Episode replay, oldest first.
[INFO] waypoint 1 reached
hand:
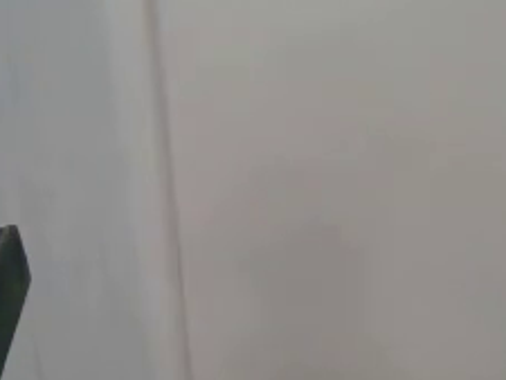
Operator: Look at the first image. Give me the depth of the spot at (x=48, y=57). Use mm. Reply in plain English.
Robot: From the lens, the spot at (x=48, y=57) is about 481 mm away.
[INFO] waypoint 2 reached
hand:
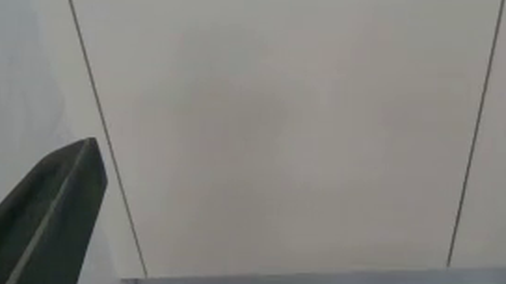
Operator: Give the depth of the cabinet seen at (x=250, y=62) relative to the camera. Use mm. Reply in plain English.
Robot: The z-distance from the camera to the cabinet seen at (x=250, y=62) is 561 mm.
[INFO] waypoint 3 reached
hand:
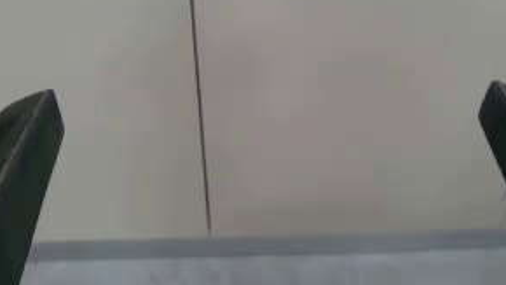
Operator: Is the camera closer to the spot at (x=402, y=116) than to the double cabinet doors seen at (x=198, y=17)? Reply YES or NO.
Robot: NO.
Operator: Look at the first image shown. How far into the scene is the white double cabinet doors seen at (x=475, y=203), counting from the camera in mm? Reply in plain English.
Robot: The white double cabinet doors seen at (x=475, y=203) are at a depth of 559 mm.
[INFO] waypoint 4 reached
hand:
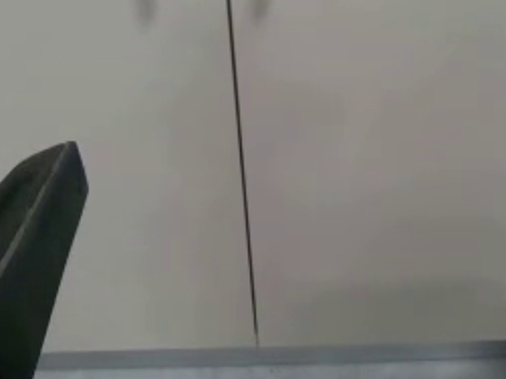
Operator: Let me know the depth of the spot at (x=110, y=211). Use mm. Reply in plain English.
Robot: The distance from the camera to the spot at (x=110, y=211) is 557 mm.
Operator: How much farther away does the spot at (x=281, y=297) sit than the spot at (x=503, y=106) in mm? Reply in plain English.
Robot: Behind the spot at (x=503, y=106), at a greater camera distance, sits the spot at (x=281, y=297), by 138 mm.
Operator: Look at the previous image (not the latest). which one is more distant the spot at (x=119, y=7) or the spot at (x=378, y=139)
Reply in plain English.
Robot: Of the spot at (x=119, y=7) and the spot at (x=378, y=139), the one with the larger depth is the spot at (x=378, y=139).
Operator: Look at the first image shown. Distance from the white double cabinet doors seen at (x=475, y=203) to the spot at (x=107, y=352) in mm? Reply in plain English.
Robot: A straight line from the spot at (x=107, y=352) to the white double cabinet doors seen at (x=475, y=203) would be 313 mm long.
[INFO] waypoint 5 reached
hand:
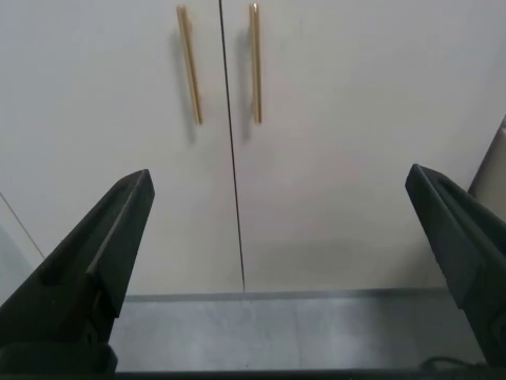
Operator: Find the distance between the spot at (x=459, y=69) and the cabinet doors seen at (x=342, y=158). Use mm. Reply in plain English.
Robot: As the crow flies, the spot at (x=459, y=69) to the cabinet doors seen at (x=342, y=158) is 181 mm.
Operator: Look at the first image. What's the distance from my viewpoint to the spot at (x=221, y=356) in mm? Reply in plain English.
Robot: In camera coordinates, the spot at (x=221, y=356) has a depth of 663 mm.
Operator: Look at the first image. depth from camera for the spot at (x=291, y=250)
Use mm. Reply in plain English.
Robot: The camera is separated from the spot at (x=291, y=250) by 604 mm.
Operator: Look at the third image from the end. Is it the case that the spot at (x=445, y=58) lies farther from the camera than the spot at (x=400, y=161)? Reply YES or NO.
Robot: NO.
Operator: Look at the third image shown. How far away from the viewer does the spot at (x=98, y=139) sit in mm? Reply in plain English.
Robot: By my estimate, the spot at (x=98, y=139) is 604 mm from the camera.
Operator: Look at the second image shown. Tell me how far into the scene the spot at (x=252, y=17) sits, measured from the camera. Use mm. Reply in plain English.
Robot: The spot at (x=252, y=17) lies at roughly 536 mm from the camera.
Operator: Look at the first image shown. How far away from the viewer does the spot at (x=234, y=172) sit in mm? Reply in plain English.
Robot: The depth of the spot at (x=234, y=172) is 581 mm.
